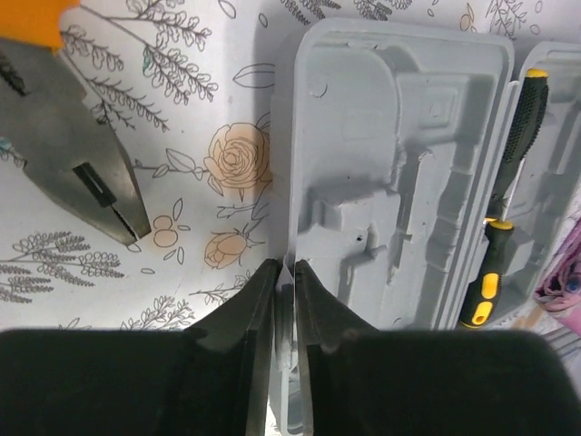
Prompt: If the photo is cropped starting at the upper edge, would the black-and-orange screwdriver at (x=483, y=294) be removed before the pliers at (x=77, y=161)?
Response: No

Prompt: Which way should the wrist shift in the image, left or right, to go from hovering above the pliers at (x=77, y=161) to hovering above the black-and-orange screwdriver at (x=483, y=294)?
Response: Right

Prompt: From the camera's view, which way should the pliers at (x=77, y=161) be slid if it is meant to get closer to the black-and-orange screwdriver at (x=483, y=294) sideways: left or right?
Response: Right

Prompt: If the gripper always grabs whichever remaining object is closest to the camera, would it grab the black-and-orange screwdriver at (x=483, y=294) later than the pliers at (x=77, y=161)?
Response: Yes

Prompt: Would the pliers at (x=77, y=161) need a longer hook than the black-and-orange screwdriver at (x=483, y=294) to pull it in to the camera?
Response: No

